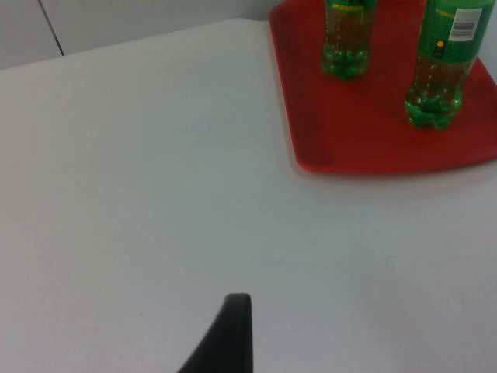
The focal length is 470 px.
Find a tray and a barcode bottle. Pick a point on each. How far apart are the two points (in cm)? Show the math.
Tray: at (373, 148), depth ≈ 54.1 cm
Barcode bottle: at (442, 70), depth ≈ 49.9 cm
Offset across the image ≈ 9.8 cm
Depth offset = 54.1 - 49.9 = 4.2 cm
Total distance = sqrt(offset across the image^2 + depth offset^2) = sqrt(9.8^2 + 4.2^2) = 10.7 cm
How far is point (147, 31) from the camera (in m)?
0.72
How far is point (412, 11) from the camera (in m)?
0.72
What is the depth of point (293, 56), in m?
0.67
